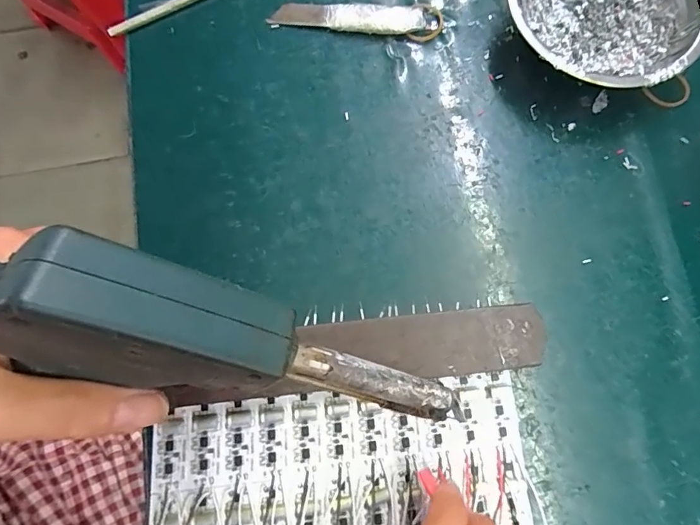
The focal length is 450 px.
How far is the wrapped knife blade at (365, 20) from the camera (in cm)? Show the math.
Opposite edges: (266, 20), (442, 23)
Physical size ≈ 12.0 cm
Apparent size = sqrt((442 - 266)^2 + (23 - 20)^2) = 176 px
Depth = focal length * physical size / apparent size = 450 * 12.0 / 176 = 30.7 cm
